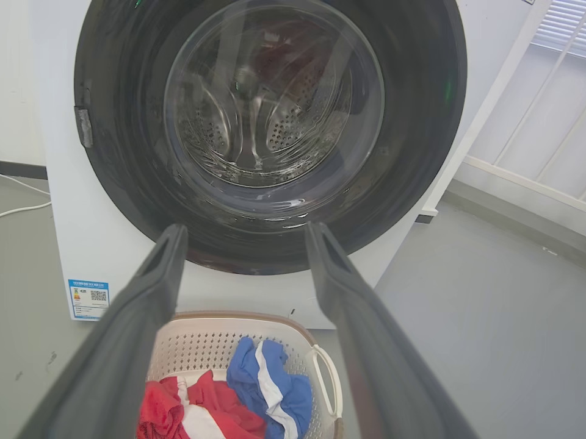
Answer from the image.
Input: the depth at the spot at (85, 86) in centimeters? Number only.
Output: 31.0
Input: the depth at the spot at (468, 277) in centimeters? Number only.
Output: 116.4
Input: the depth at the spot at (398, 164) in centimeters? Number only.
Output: 45.9
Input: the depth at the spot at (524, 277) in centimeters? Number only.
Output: 126.9
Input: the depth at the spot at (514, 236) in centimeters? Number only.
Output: 159.1
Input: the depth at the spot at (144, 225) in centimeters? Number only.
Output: 42.9
